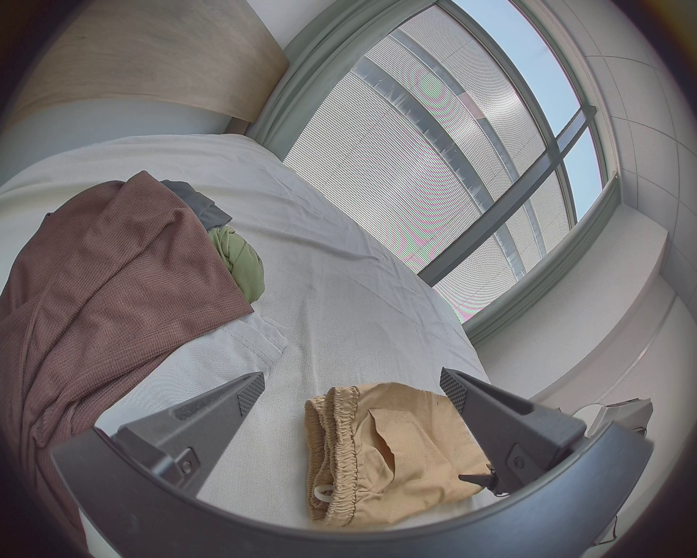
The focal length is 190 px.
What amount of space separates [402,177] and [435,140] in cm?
33.5

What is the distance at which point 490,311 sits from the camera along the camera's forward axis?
151.2 cm

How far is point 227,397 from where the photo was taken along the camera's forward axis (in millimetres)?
54

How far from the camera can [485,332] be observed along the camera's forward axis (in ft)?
5.325

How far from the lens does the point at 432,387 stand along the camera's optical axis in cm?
43.2

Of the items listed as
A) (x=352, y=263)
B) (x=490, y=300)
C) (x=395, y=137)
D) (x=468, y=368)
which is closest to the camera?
(x=352, y=263)

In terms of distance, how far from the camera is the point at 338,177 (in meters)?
1.062

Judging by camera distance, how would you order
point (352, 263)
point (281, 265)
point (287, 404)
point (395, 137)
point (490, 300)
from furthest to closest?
point (490, 300)
point (395, 137)
point (352, 263)
point (281, 265)
point (287, 404)

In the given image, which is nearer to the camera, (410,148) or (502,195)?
(410,148)

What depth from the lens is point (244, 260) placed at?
0.234m

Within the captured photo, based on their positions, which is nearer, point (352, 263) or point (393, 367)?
point (393, 367)

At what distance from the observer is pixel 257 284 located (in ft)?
0.802

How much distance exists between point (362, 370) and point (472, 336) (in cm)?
187.1

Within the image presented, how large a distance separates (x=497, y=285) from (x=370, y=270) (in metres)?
1.526

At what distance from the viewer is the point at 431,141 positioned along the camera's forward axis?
37.62 inches

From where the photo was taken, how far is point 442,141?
3.130 ft

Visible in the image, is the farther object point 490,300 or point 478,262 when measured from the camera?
point 490,300

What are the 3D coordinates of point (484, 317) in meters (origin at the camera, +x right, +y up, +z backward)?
(1.298, -0.359, -1.543)

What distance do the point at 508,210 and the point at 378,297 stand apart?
1326mm

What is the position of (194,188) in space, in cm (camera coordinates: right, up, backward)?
(-31.4, 18.7, -29.5)

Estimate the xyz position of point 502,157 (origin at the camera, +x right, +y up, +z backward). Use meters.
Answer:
(1.129, 0.891, -0.974)

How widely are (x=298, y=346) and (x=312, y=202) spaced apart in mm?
663

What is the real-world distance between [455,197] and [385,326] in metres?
1.166
